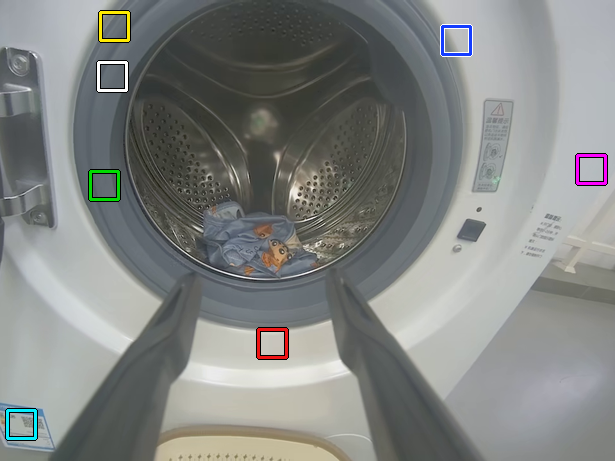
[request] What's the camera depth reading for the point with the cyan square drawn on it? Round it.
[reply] about 13 inches
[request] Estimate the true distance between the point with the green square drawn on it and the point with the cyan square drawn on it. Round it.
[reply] about 14 inches
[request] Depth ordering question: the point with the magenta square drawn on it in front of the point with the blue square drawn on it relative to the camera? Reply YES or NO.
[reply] NO
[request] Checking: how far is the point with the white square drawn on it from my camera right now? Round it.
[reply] about 9 inches
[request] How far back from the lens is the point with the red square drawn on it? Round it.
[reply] about 14 inches
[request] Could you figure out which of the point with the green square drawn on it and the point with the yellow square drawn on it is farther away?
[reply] the point with the green square drawn on it
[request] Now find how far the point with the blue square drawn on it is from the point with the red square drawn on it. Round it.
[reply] about 13 inches
